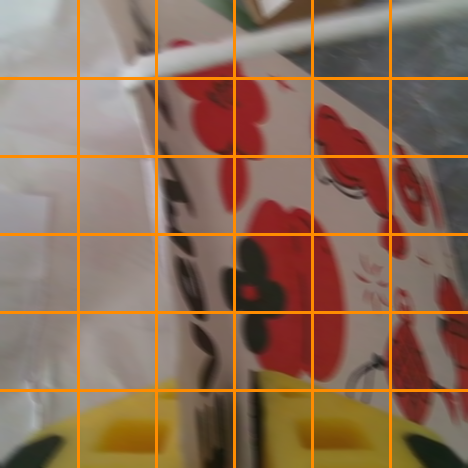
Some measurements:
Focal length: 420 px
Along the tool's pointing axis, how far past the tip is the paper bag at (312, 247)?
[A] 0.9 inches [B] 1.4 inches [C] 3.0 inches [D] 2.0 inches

D

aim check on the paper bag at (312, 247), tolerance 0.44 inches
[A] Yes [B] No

B

